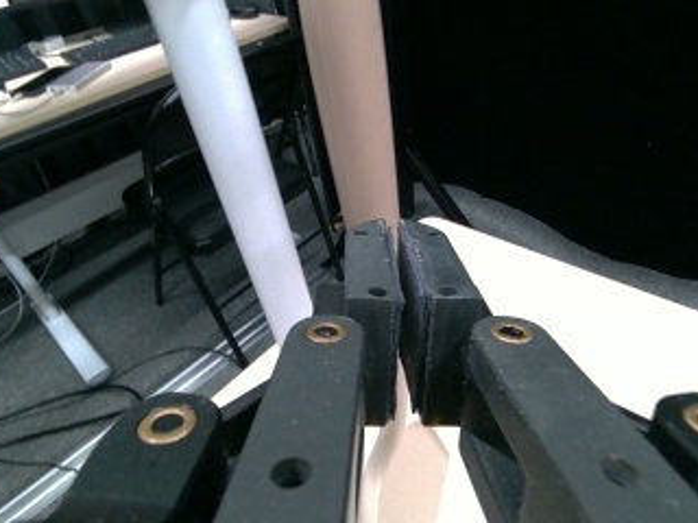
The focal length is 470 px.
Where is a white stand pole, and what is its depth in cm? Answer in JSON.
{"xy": [190, 22], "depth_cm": 11.6}
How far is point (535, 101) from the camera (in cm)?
130.6
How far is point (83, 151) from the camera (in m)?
1.501
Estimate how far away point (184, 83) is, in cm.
12.7
